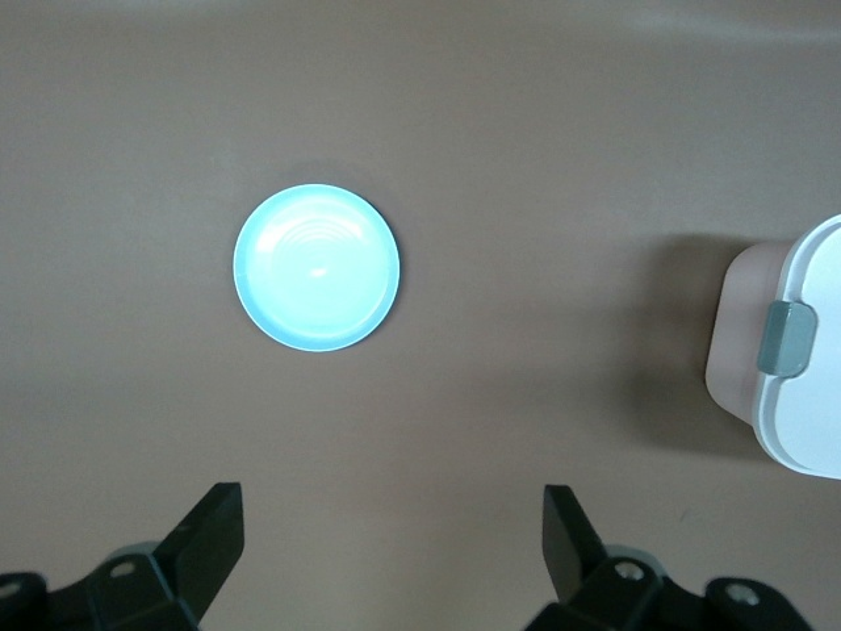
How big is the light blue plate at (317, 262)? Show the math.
True span: about 18.5 cm
Edge pixels: (316, 184), (316, 350)
Span in pixels = 350 - 184 = 166 px
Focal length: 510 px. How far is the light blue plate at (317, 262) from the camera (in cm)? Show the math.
Distance from the camera = focal length * true span / span in pixels = 510 * 18.5 / 166 = 56.8 cm
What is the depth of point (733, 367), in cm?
52.3
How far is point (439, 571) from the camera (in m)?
0.630
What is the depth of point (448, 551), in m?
0.626
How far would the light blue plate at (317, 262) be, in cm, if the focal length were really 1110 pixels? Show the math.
Distance from the camera = focal length * true span / span in pixels = 1110 * 18.5 / 166 = 123.7 cm
